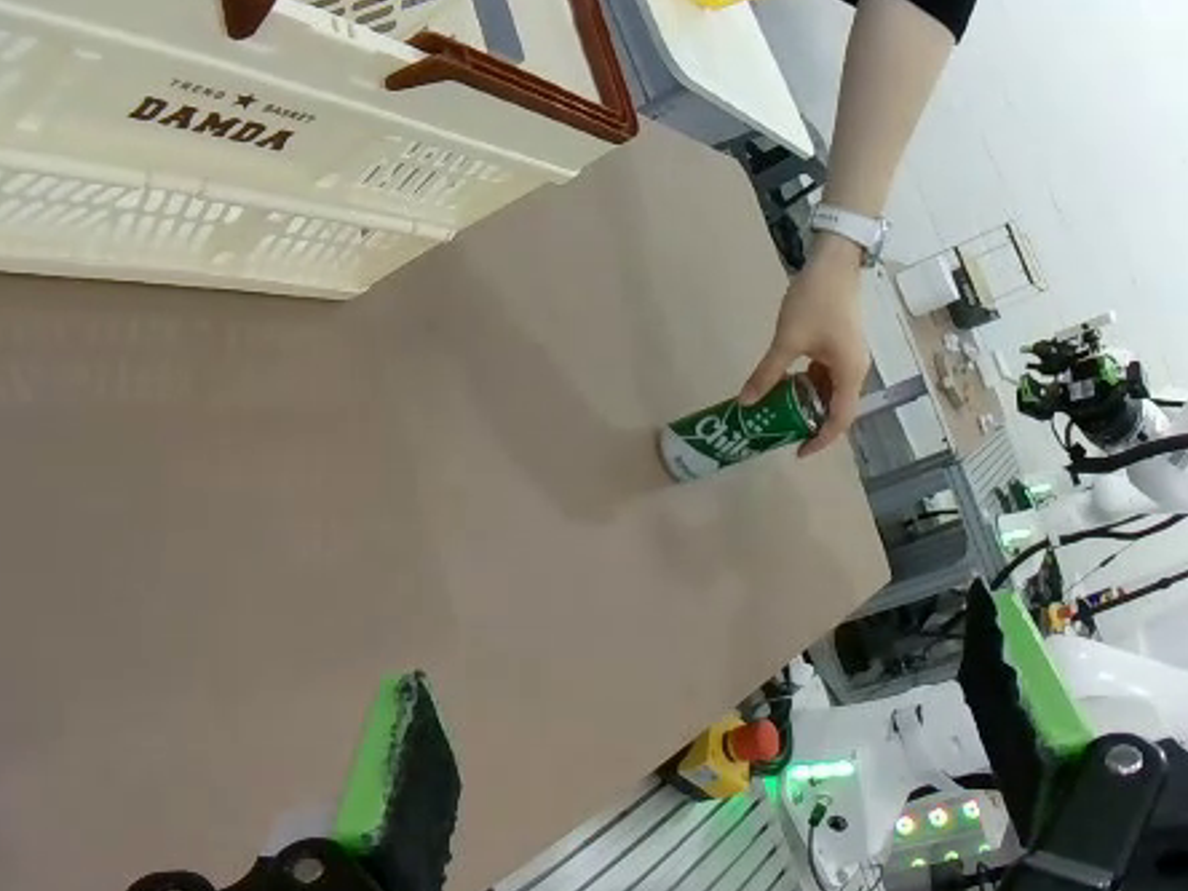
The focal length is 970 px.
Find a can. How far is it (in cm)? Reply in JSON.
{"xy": [729, 432], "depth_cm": 78.0}
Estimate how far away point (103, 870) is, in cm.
30.4
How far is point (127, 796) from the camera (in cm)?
32.9
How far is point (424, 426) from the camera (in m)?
0.572
